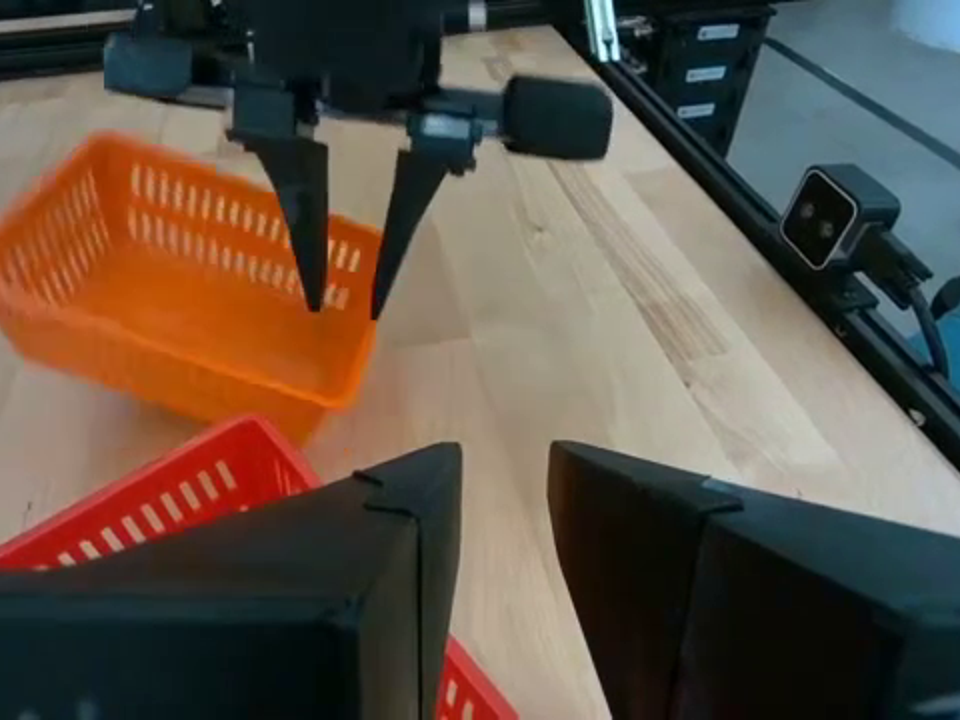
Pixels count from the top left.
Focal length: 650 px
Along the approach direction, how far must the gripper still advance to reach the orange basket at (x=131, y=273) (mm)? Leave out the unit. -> 241
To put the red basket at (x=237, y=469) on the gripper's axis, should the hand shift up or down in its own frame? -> down
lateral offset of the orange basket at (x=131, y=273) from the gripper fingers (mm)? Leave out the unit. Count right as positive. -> -178
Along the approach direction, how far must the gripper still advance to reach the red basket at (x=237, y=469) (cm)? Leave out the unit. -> 11.5
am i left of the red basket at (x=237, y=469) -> no
